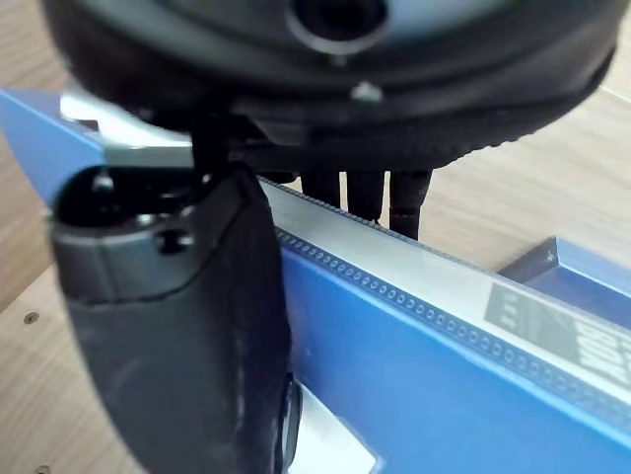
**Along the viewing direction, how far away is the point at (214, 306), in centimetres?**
I'd estimate 5.0 cm.

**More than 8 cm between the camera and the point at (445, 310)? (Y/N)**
N

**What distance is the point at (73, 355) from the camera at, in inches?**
It's about 11.7 in away.

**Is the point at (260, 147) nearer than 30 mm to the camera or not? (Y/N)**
N

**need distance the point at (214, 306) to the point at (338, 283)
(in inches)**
That's roughly 1.1 in.

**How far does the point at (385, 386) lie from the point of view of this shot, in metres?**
The camera is 0.071 m from the point at (385, 386).

